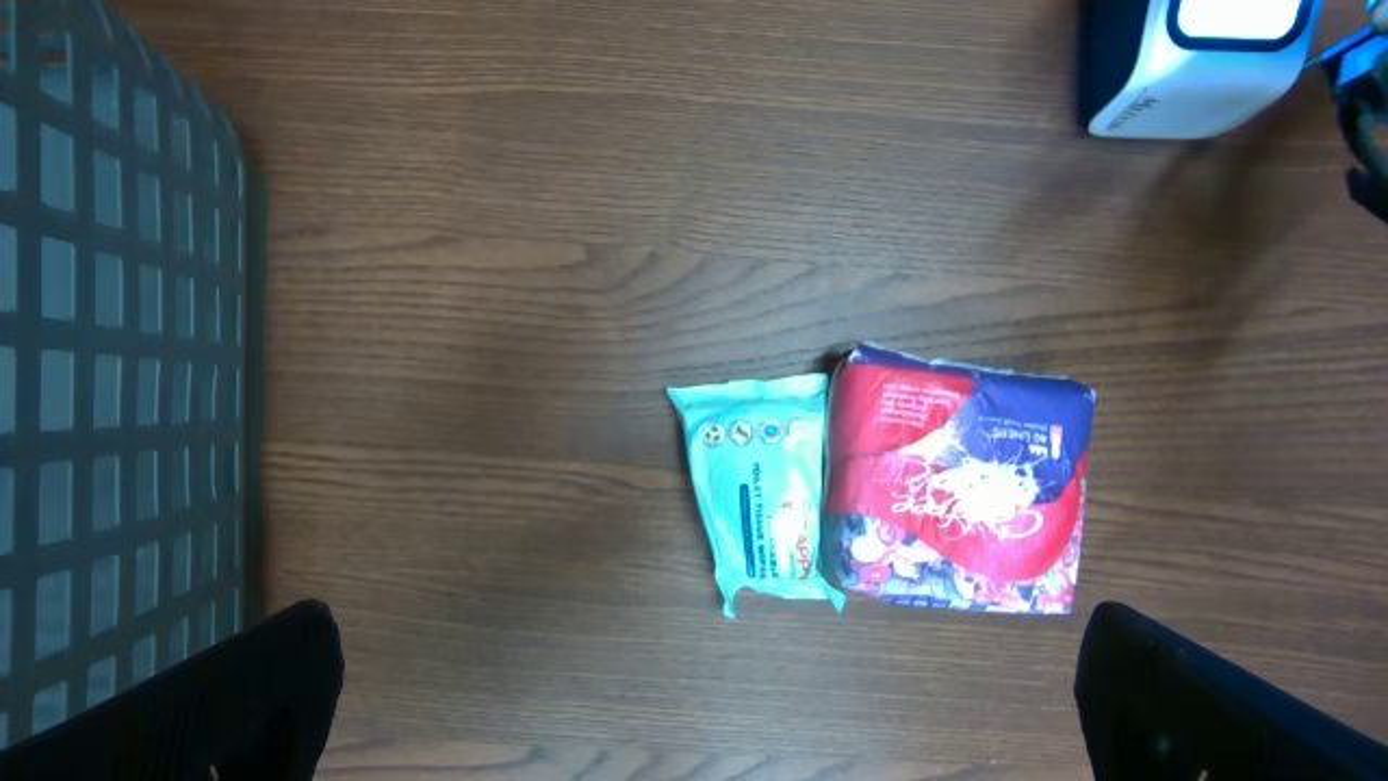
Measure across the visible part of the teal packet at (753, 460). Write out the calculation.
Physical size ≈ 11.5 cm
Edges: (747, 380), (764, 591)
Apparent size = √((764 − 747)² + (591 − 380)²) = 212 px
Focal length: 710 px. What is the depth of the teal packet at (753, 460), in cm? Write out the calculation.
Depth = focal length × physical size / apparent size = 710 × 11.5 / 212 = 38.5 cm
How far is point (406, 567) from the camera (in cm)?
39.4
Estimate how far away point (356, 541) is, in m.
0.39
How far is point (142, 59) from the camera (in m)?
0.28
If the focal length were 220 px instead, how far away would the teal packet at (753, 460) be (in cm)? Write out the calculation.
Depth = focal length × physical size / apparent size = 220 × 11.5 / 212 = 11.9 cm
